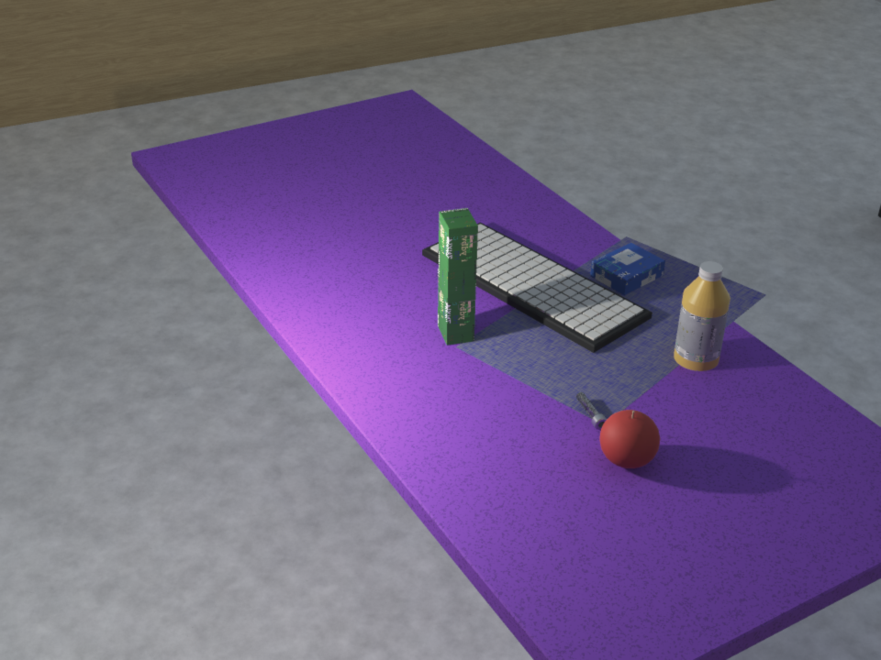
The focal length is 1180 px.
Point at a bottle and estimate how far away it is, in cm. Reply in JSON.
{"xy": [702, 320], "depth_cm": 158.2}
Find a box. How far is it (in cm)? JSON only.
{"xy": [627, 269], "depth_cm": 179.3}
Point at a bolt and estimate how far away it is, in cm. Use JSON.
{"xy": [591, 411], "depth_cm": 153.3}
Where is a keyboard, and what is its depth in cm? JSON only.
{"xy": [551, 291], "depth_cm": 175.9}
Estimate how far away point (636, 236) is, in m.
3.545
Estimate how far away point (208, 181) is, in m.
2.074
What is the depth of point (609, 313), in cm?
171.5
